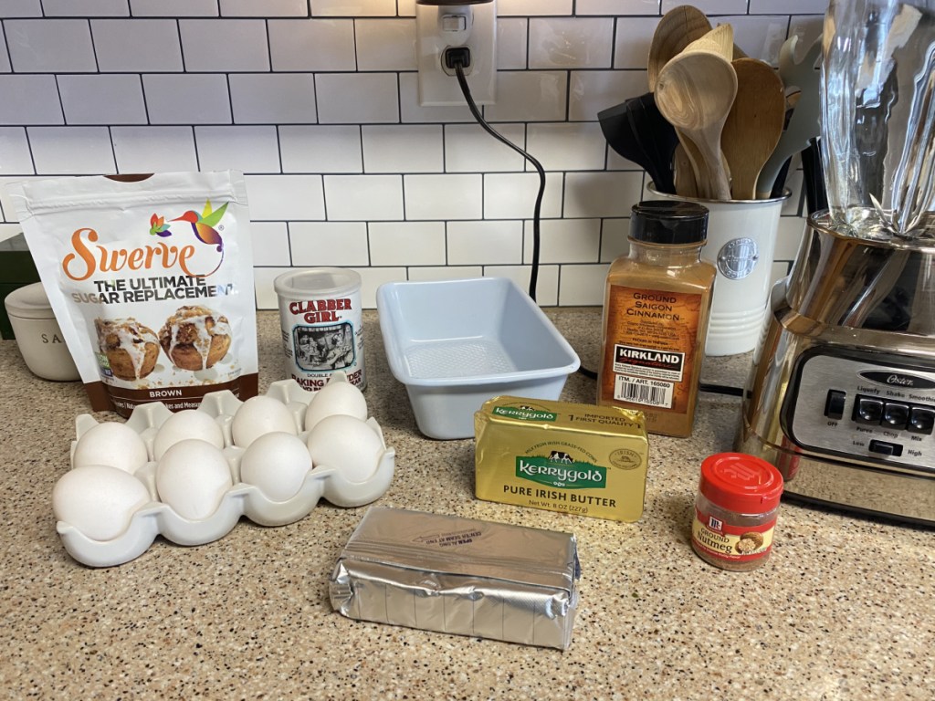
Question: For my lab report, what is the width of the kirkland cinnamon bottle at (x=657, y=316)? In inches, please. Return JSON.
Answer: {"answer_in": 2.6}

Question: I need the actual distance from the gold foil butter wrapper at (x=460, y=578) to the swerve sweetener bag at (x=148, y=282), not the on-screen one. In inches, please. Return JSON.
Answer: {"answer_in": 12.5}

Question: What would you say the width of the swerve sweetener bag at (x=148, y=282) is? In inches, please. Return JSON.
Answer: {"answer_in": 6.0}

Question: Which has the larger depth value, the gold foil butter wrapper at (x=460, y=578) or the kirkland cinnamon bottle at (x=657, y=316)? Return JSON.
Answer: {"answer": "kirkland cinnamon bottle"}

Question: How long is it, the white ceramic egg holder at (x=236, y=496)? In inches, please. Return JSON.
Answer: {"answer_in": 8.0}

Question: Can you estimate how far the white ceramic canister at (x=738, y=267) is from the white ceramic egg holder at (x=236, y=496)? In inches, please. Return JSON.
Answer: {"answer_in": 16.8}

